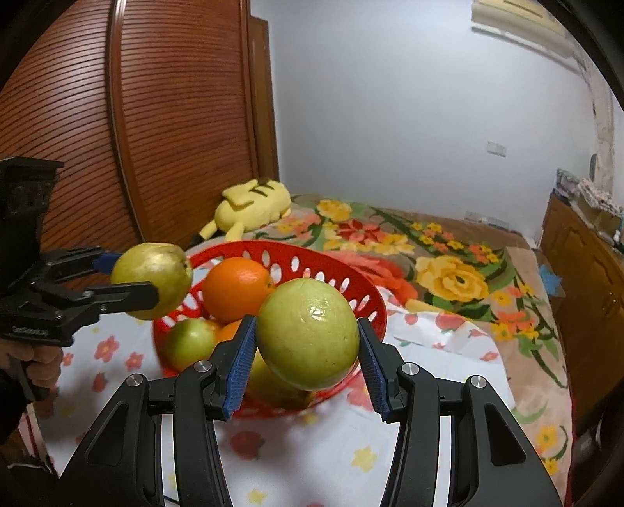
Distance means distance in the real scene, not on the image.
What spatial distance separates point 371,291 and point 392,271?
656 mm

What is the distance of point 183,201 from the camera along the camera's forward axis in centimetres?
88.3

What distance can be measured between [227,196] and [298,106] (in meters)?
1.41

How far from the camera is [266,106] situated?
1.80m

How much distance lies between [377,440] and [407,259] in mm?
818

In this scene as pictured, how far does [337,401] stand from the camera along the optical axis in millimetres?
226

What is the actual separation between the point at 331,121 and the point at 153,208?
1631mm

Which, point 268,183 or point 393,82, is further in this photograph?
point 393,82

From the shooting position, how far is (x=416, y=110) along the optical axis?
1429 millimetres

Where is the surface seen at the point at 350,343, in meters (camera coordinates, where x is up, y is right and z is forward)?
(-0.037, 0.019, 0.099)

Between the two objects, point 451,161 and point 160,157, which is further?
point 451,161

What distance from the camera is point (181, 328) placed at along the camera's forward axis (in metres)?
0.19

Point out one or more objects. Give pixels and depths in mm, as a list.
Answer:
- wooden wardrobe (117,137): 538 mm
- yellow plush toy (254,207): 1017 mm
- red perforated basket (332,261): 299 mm

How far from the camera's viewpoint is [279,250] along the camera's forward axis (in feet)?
1.07

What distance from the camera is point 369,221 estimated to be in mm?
1173

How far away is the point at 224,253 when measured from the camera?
313 millimetres

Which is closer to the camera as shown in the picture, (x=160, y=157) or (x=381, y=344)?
(x=381, y=344)

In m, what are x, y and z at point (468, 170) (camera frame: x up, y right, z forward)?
(0.685, 1.264, 1.461)
